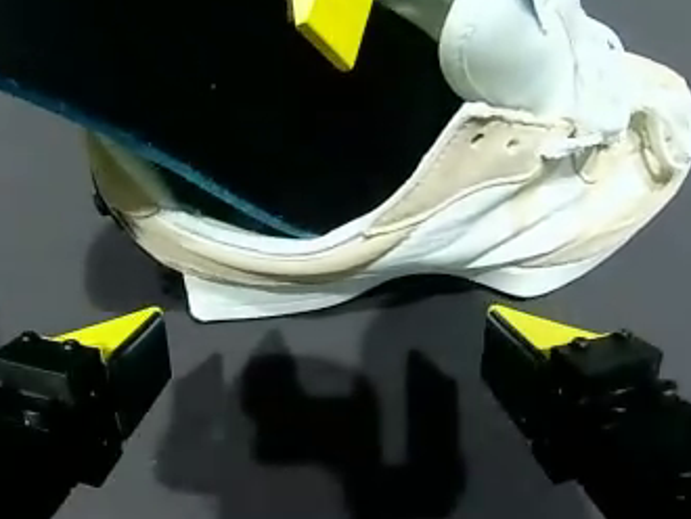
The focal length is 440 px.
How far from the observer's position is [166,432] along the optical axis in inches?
7.54

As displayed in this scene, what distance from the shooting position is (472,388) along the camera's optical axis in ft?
0.643

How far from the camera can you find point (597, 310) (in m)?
0.202

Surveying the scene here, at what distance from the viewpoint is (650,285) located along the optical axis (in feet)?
0.669

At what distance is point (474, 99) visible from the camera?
0.336 ft

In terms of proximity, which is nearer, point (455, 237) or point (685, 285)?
point (455, 237)

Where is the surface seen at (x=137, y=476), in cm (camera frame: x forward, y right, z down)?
(18.4, -9.8, 11.3)

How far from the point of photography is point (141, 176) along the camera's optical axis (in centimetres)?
11.4

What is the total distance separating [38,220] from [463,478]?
26.8 cm

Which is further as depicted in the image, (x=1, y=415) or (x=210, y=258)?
(x=210, y=258)

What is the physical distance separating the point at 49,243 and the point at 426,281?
0.688 ft

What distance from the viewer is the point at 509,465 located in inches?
7.26

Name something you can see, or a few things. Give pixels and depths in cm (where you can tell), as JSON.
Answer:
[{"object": "insole", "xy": [3, 13]}, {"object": "shoe", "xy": [547, 181], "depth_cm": 14.1}]

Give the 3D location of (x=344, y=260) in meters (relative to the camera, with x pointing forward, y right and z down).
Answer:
(0.130, 0.000, 0.000)

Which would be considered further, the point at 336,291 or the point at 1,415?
the point at 336,291

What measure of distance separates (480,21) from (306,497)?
0.196m

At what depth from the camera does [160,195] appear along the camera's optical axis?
119 mm

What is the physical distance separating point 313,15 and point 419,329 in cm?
15.5
